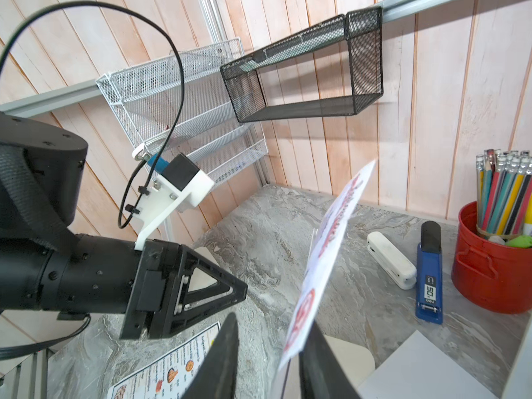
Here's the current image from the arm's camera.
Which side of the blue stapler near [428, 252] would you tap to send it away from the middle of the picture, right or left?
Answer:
left
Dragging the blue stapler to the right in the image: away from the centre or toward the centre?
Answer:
away from the centre
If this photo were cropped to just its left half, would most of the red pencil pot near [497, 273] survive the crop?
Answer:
no
